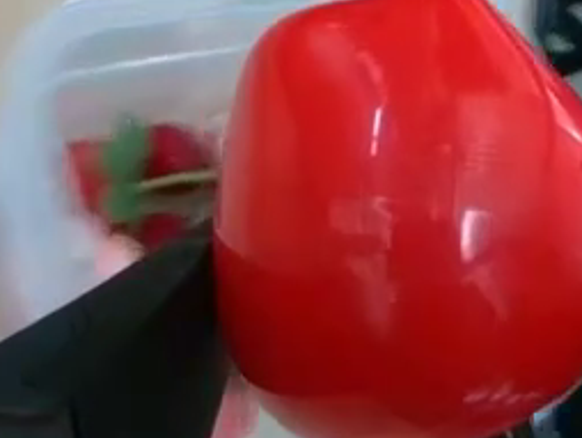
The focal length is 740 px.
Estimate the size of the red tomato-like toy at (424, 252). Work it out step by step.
True size ~ 5.4 cm
Opposite edges: (273, 26), (531, 413)
Size in pixels = sqrt((531 - 273)**2 + (413 - 26)**2) = 465 px
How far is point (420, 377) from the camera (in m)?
0.076
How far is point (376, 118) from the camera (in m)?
0.080
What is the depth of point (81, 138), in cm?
19.6
